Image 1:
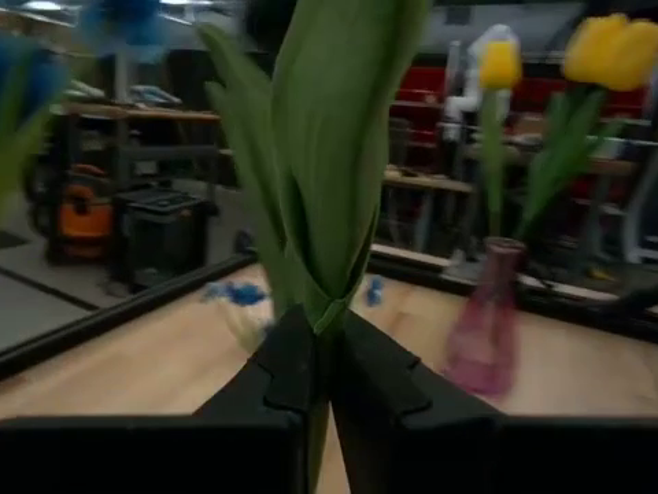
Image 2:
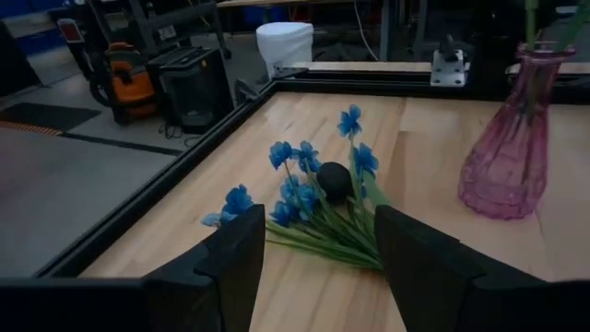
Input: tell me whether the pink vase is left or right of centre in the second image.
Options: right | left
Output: right
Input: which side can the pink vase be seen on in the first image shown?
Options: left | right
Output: right
